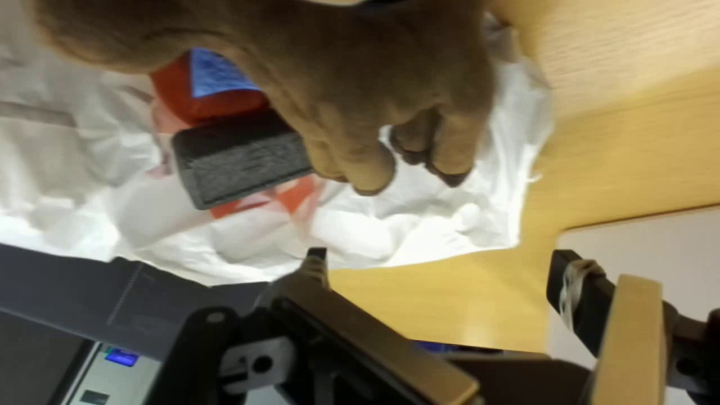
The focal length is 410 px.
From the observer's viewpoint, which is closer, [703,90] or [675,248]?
[703,90]

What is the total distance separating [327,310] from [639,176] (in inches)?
11.92

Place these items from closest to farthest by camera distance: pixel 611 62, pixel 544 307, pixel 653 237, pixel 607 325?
pixel 607 325 < pixel 611 62 < pixel 653 237 < pixel 544 307

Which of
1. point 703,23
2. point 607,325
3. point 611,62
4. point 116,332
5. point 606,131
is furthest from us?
point 116,332

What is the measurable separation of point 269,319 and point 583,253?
12.93 inches

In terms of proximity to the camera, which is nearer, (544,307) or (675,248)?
(675,248)

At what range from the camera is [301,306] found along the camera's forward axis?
112mm

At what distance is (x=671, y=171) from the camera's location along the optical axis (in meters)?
0.296

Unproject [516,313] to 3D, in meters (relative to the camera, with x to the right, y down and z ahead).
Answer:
(0.234, 0.164, 0.624)

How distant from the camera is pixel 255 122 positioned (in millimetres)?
243

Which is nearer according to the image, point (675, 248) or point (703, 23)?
point (703, 23)

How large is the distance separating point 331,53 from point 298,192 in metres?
0.158

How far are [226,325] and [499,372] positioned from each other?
0.212 ft

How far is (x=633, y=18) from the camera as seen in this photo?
0.210 meters

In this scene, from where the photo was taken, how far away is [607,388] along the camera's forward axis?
2.92 inches

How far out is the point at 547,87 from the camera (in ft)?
0.772

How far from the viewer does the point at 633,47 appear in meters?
0.224

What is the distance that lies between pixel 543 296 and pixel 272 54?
50.5 centimetres

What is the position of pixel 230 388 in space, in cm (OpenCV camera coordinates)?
(-3.2, 4.5, 10.0)

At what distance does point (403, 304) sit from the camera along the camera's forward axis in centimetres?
69.6

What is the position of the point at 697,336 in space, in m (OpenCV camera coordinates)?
(0.091, 0.036, 0.112)

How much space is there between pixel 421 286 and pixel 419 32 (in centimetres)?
46.5

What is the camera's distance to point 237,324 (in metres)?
0.104
